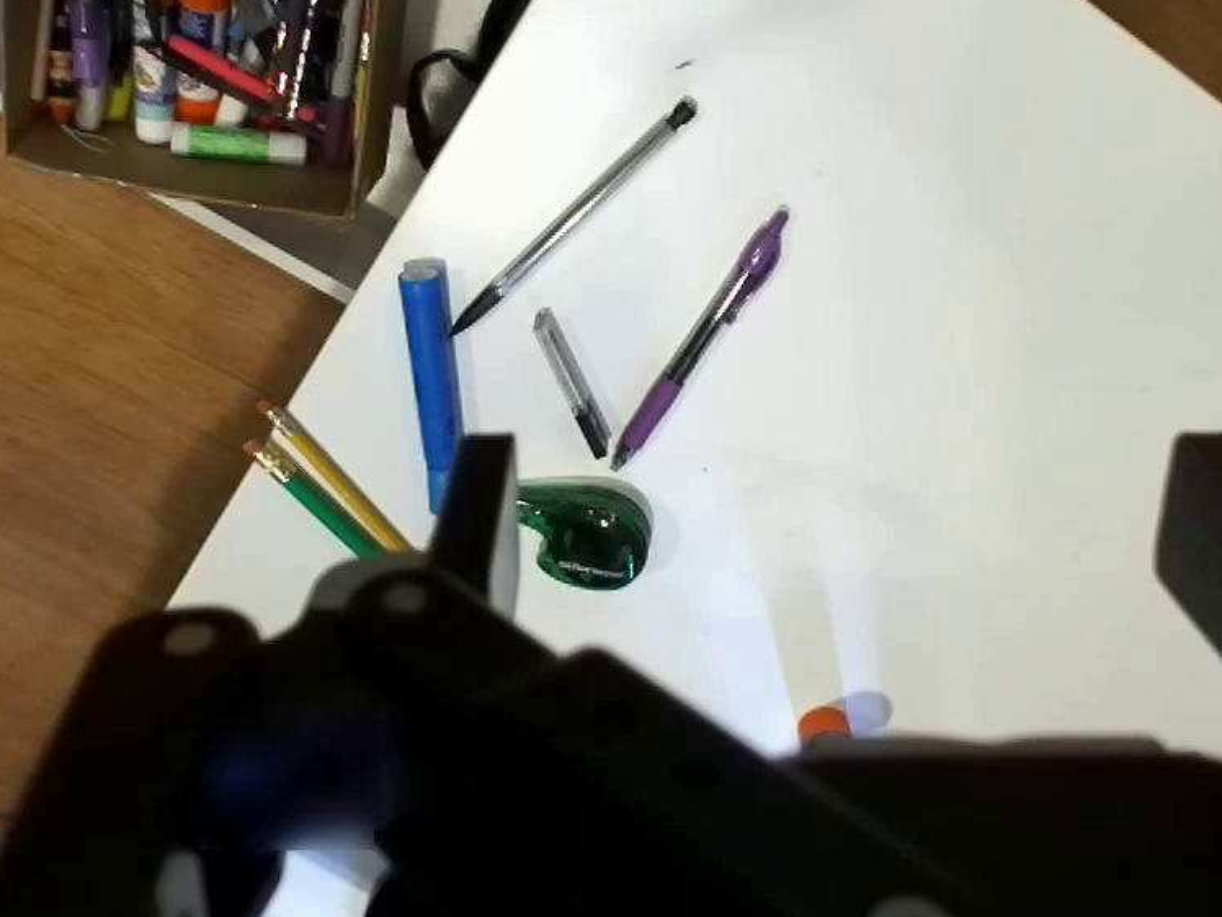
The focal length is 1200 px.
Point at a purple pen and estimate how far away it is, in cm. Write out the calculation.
Pixel: (763, 249)
Endpoints: (617, 469), (788, 215)
Span in pixels = √((788 - 617)² + (469 - 215)²) = 306 px
Physical span ≈ 13.7 cm
Distance from the camera = focal length · physical span / span in pixels = 1200 · 13.7 / 306 = 53.7 cm
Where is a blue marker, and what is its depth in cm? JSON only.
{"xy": [422, 281], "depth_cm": 49.9}
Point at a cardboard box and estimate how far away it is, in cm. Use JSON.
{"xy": [262, 187], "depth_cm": 72.8}
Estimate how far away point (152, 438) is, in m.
1.411
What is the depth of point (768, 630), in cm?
58.6
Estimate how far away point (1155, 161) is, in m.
0.488
